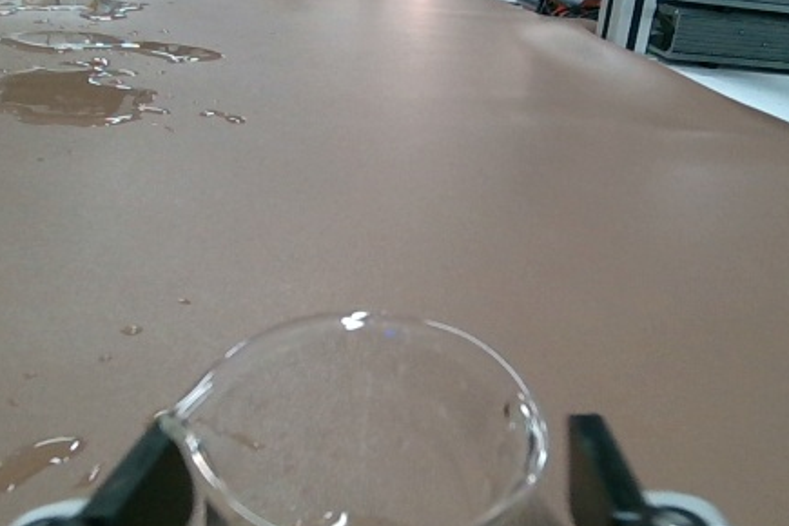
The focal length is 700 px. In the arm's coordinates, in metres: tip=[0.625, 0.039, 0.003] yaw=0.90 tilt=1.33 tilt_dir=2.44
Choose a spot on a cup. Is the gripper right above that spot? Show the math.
Cup: at (365, 447)
Where the gripper would land: (382, 428)
Offset right in the image ≈ -0.003 m
Offset up in the image ≈ -0.005 m
Image right, in the arm's axes = (cos(yaw), sin(yaw)) = (cos(0.90), sin(0.90)) = (0.622, 0.783)
Image up, in the arm's axes = (-sin(yaw), cos(yaw)) = (-0.783, 0.622)
Move = offset right × image right + offset up × image up = -0.003 × (0.622, 0.783) + (-0.005) × (-0.783, 0.622) = (0.002, -0.005) m
Goal = tip + move = (0.625, 0.039) + (0.002, -0.005) = (0.627, 0.034) m
Length of the move = √(0.002² + (-0.005)²) = 0.005 m
Lined up (within 0.02 m)? 0.005 < 0.02, so yes
